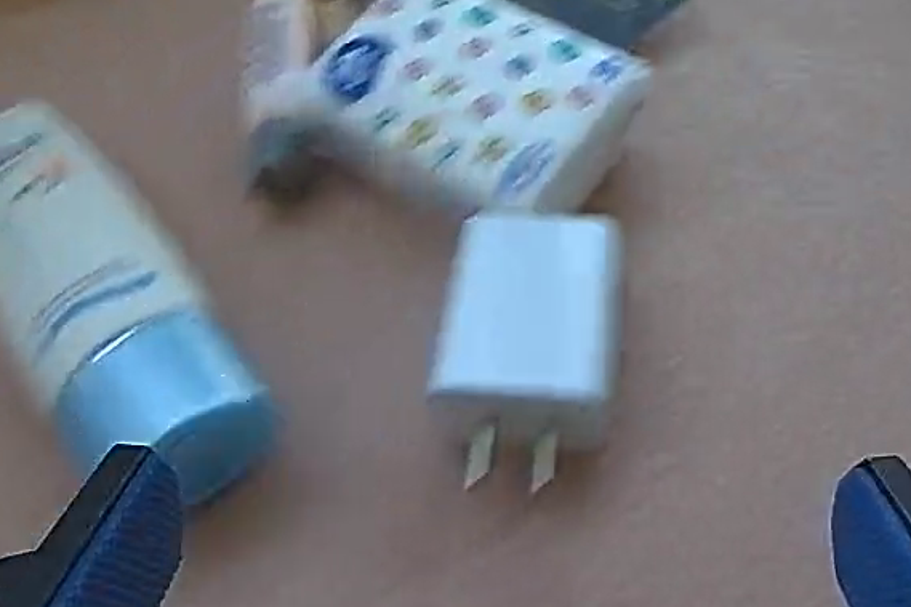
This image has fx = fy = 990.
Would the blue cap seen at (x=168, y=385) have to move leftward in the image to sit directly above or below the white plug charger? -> No.
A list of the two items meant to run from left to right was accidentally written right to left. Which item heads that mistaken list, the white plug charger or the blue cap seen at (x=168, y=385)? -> The white plug charger.
